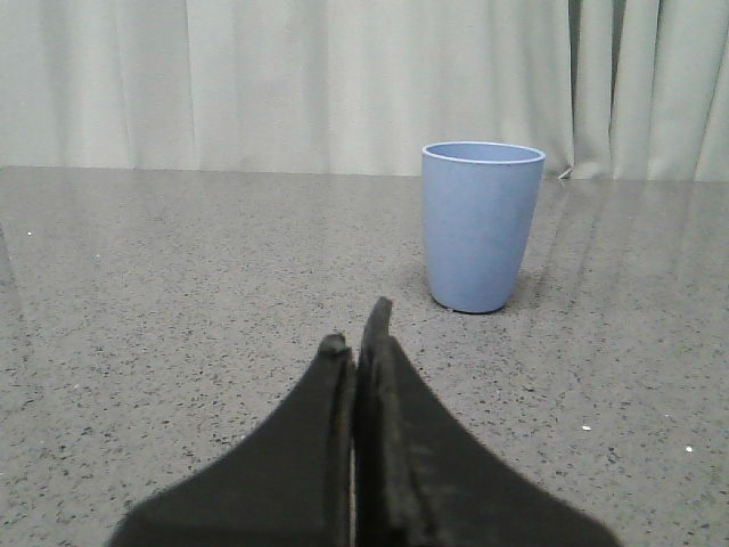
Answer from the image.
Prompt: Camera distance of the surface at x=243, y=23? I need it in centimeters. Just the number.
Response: 71.4

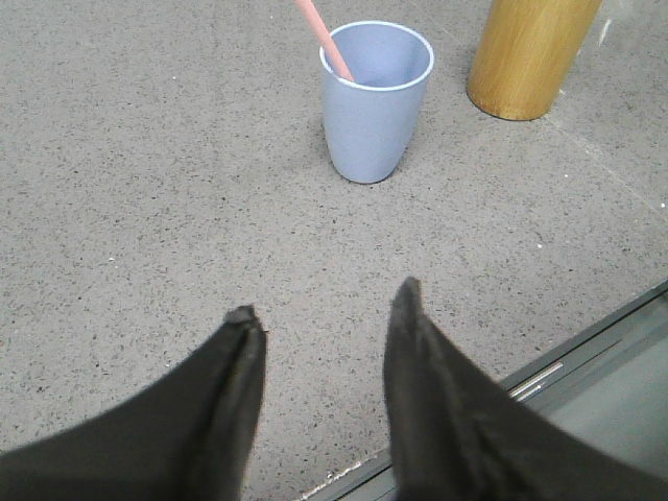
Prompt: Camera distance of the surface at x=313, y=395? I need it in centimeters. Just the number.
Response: 31.3

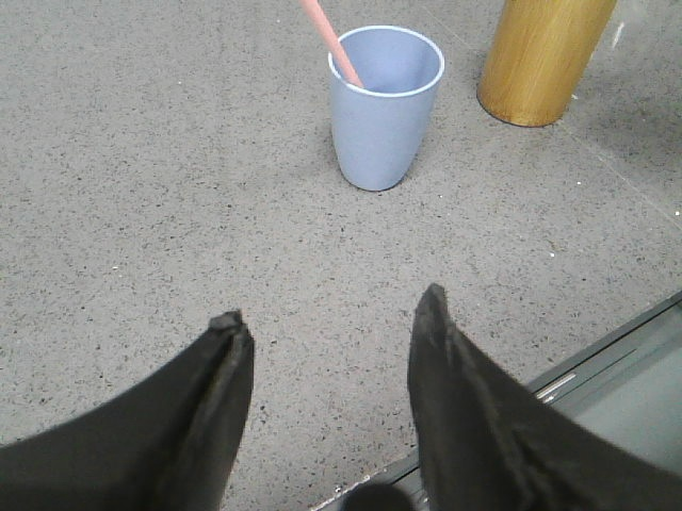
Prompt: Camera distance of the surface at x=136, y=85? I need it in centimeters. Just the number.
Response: 49.0

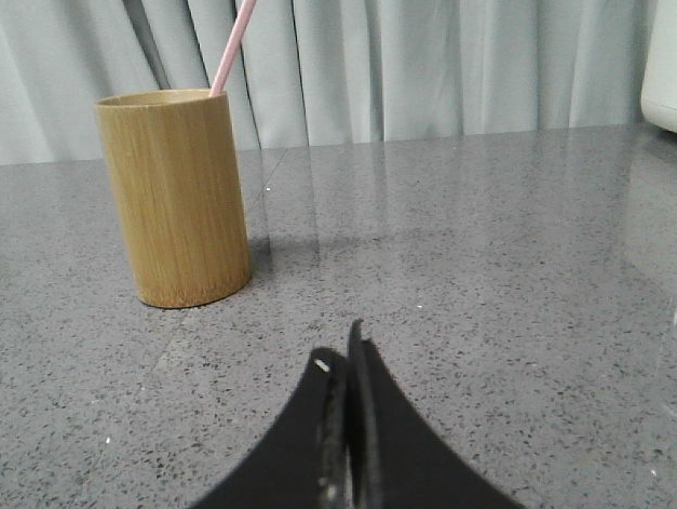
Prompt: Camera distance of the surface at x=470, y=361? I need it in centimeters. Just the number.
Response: 27.5

